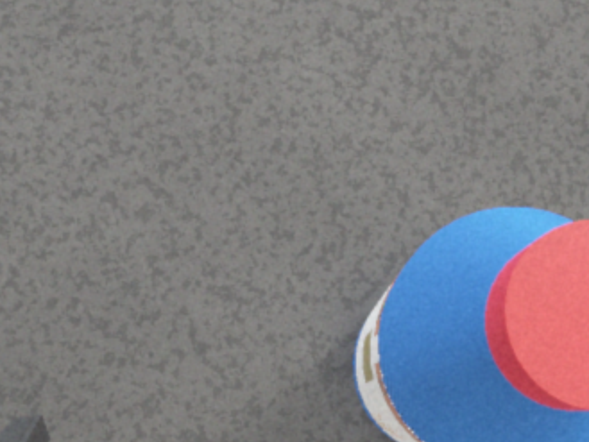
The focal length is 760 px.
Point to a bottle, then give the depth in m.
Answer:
(543,331), 0.113 m

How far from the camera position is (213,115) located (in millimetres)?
274

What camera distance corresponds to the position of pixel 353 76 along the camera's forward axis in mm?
277

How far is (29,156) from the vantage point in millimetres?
271

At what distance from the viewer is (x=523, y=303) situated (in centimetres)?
11.4

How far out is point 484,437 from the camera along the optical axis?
14.1 cm

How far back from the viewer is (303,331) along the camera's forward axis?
25.5cm

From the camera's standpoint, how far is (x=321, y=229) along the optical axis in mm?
264
